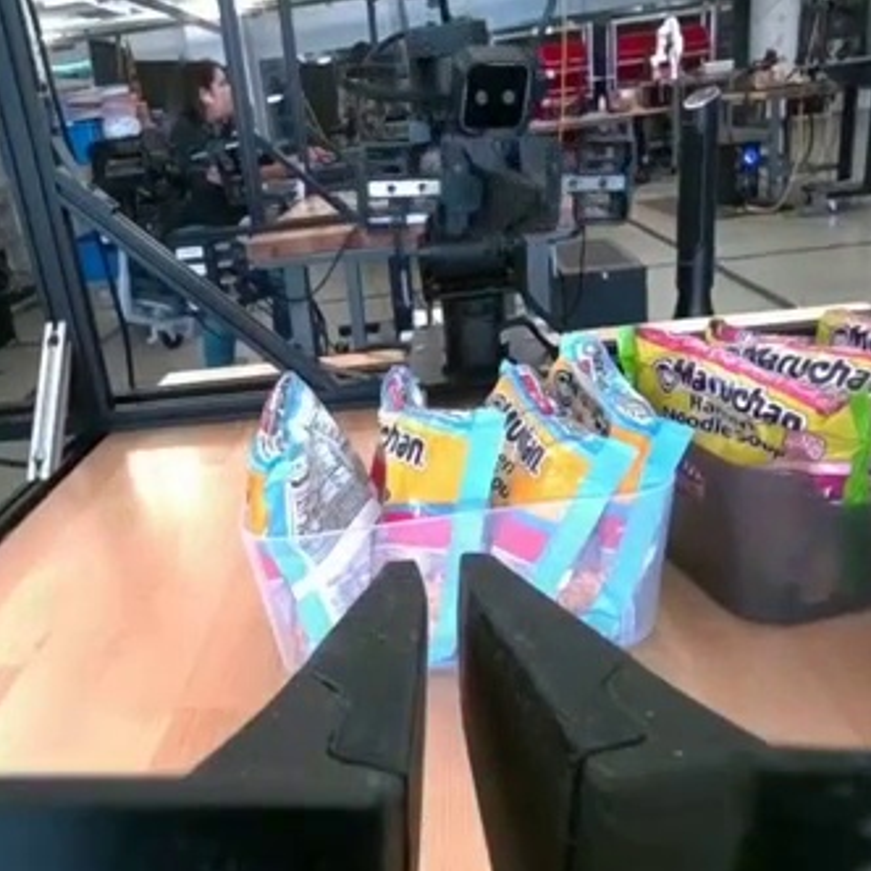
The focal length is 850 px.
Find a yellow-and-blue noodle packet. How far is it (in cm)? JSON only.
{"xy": [436, 452], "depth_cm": 37.2}
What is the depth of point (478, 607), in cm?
8.9
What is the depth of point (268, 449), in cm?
38.8
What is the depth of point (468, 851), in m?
0.299
